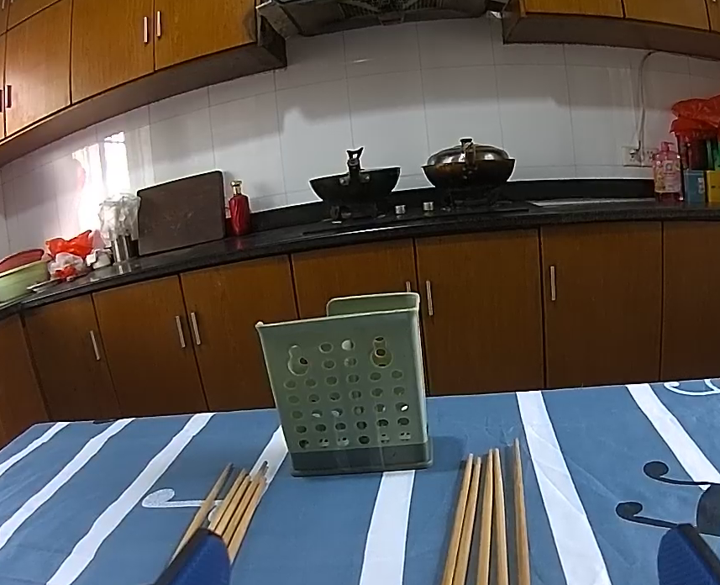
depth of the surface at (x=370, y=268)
158 cm
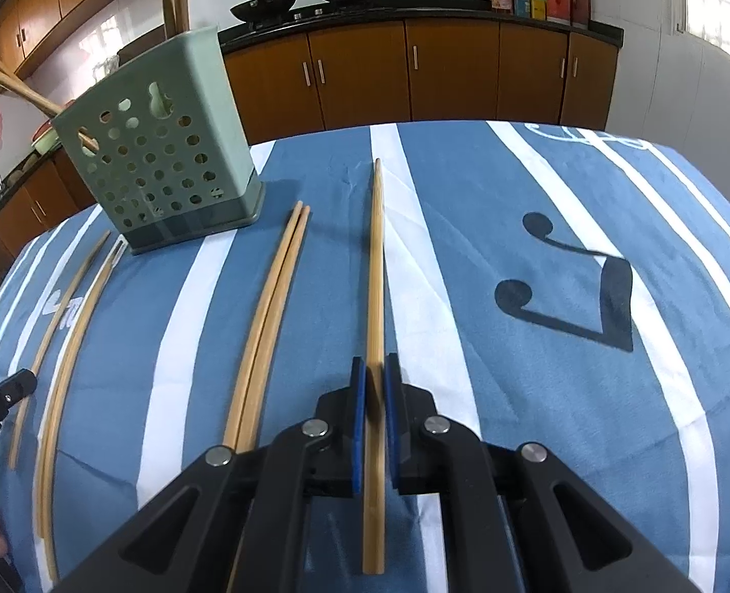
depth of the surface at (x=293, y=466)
6 cm
